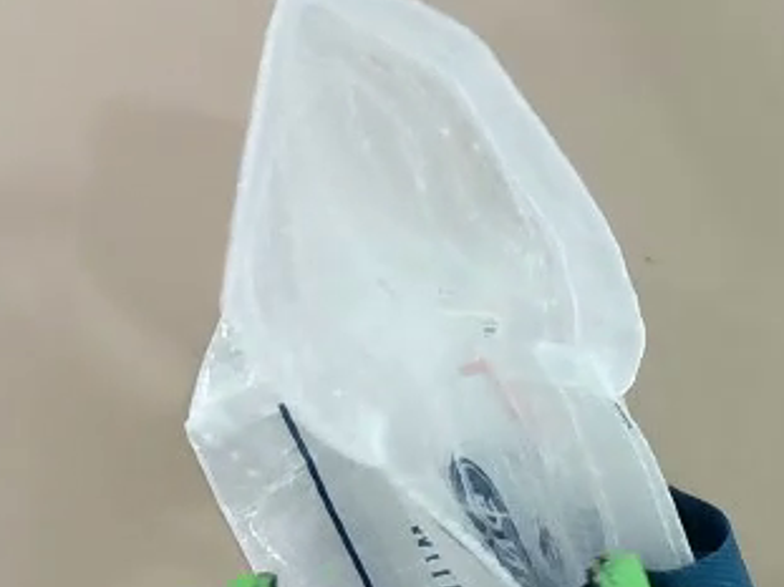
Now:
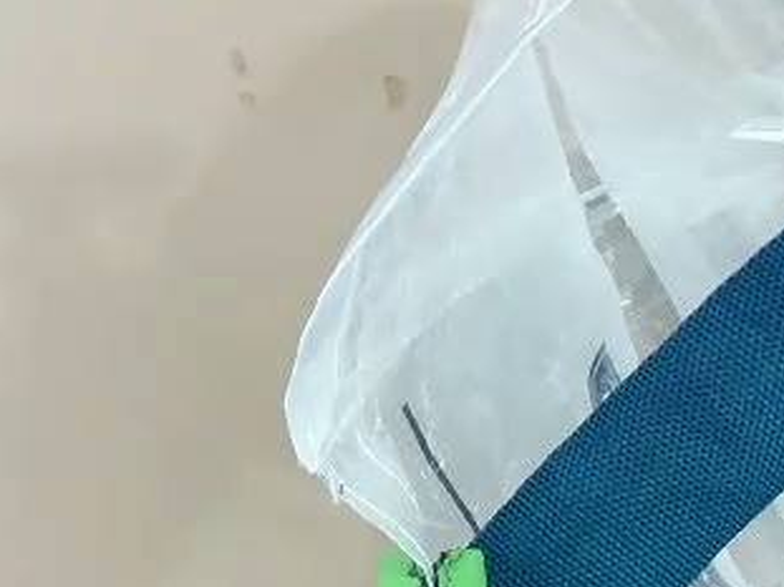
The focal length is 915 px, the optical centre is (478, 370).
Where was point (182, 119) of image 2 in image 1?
out of view
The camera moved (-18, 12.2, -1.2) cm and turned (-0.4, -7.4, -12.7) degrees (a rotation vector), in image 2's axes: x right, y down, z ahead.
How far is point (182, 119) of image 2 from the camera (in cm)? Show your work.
Same point in image 1: out of view, so can't triangulate
Depth ≈ 31.8 cm
